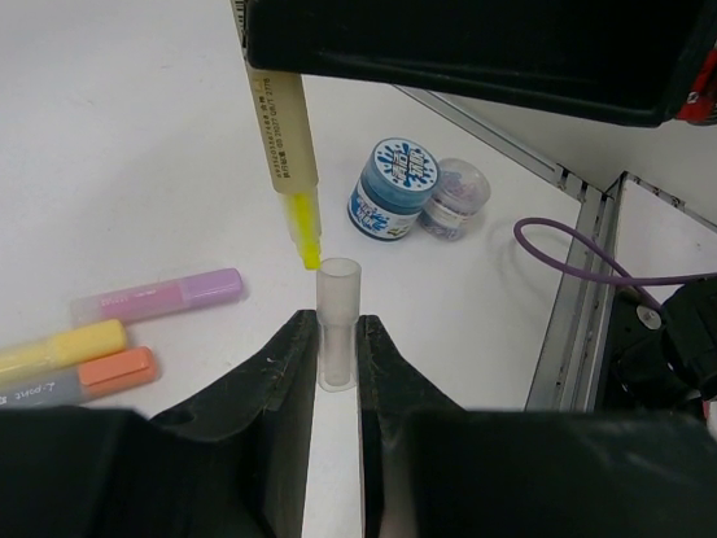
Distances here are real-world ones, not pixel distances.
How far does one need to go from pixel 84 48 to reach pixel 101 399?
35.0cm

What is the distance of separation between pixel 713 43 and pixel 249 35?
0.268ft

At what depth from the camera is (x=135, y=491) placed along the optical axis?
0.036 m

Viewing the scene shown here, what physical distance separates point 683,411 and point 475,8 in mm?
463

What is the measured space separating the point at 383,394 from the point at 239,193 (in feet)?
1.268

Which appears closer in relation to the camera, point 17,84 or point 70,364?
point 70,364

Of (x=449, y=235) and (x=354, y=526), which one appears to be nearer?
(x=354, y=526)

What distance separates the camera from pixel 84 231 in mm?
380

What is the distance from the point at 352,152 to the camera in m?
0.522

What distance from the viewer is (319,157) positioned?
0.503 meters

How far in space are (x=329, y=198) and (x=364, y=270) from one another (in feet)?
0.264

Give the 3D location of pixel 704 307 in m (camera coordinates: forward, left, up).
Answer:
(0.379, -0.260, -0.029)

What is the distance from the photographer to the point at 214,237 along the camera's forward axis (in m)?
0.415

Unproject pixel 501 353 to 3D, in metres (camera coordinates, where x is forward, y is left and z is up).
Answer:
(0.448, -0.126, -0.074)

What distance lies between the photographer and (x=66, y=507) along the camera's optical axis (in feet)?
0.100

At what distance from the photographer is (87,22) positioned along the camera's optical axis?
499mm

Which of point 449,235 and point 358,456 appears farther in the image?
point 449,235

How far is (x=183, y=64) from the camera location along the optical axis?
0.513m

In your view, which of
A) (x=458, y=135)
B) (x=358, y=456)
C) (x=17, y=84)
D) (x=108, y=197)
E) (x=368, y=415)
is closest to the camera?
(x=368, y=415)

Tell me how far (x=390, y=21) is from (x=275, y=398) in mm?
69

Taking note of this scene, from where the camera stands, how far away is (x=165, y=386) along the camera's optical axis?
340mm

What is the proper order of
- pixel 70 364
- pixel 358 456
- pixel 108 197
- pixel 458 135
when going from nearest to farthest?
1. pixel 70 364
2. pixel 358 456
3. pixel 108 197
4. pixel 458 135

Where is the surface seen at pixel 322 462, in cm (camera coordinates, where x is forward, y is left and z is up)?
(34.8, 2.5, -13.3)
